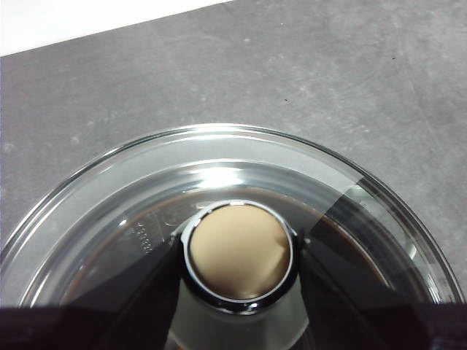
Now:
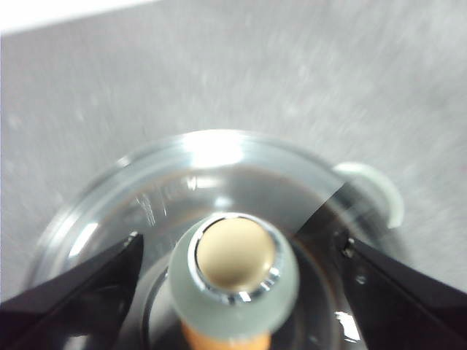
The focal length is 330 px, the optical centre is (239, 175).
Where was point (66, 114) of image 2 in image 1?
[61, 138]
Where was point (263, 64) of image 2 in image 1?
[263, 82]
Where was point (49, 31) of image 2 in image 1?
[46, 54]
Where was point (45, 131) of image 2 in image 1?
[39, 155]
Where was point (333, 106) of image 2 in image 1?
[336, 122]
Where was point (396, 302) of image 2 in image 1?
on the gripper
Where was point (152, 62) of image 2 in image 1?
[150, 82]
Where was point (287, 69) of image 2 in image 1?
[288, 87]
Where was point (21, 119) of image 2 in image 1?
[14, 144]
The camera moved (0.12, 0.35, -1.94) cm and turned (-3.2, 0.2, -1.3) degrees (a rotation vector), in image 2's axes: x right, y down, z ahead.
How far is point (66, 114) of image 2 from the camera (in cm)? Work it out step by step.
Match in image 1: (61, 138)
Lens distortion: small
Without the rotation = (61, 138) rotated by (3.2, -0.2, 1.3) degrees = (59, 115)
Shift in x = 59 - 66 = -7 px, too small to triangulate
Estimated depth ≈ 44.6 cm
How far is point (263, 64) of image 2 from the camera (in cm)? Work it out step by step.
Match in image 1: (263, 82)
Lens distortion: small
Without the rotation = (263, 82) rotated by (3.2, -0.2, 1.3) degrees = (265, 62)
Shift in x = 265 - 263 = 2 px, too small to triangulate
Estimated depth ≈ 52.1 cm
